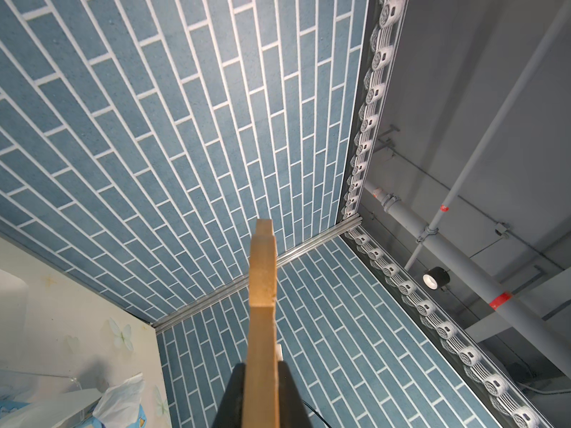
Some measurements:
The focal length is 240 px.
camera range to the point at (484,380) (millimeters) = 746
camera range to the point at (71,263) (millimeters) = 543
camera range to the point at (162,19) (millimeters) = 371
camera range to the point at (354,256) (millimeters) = 1048
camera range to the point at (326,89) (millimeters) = 619
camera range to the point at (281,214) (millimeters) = 846
